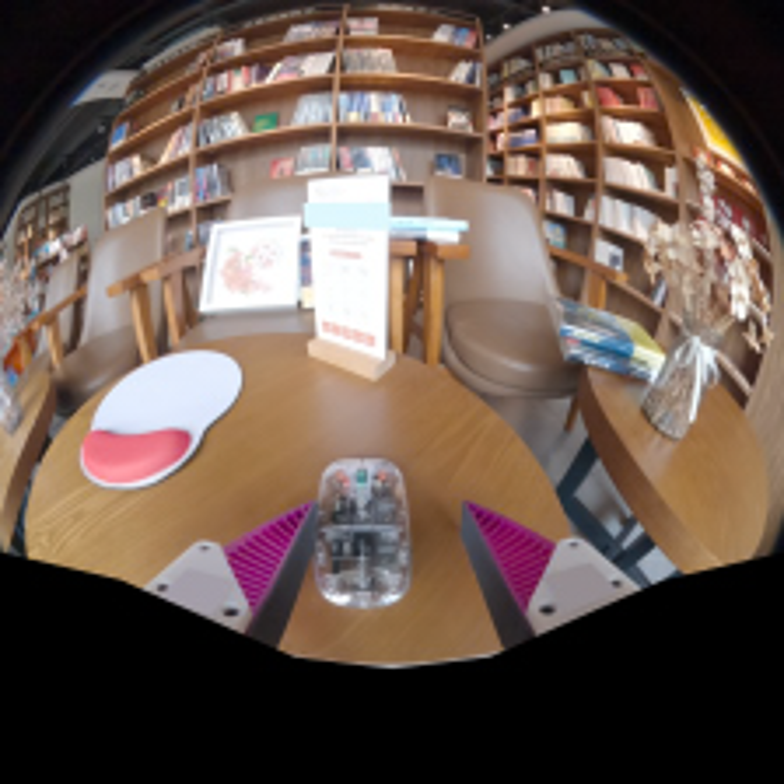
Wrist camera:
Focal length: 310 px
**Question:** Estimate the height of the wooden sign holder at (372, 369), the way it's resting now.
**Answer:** 0.02 m

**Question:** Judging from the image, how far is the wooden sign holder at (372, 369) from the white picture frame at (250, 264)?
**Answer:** 0.68 m

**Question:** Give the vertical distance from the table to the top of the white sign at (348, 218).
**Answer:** 0.21 m

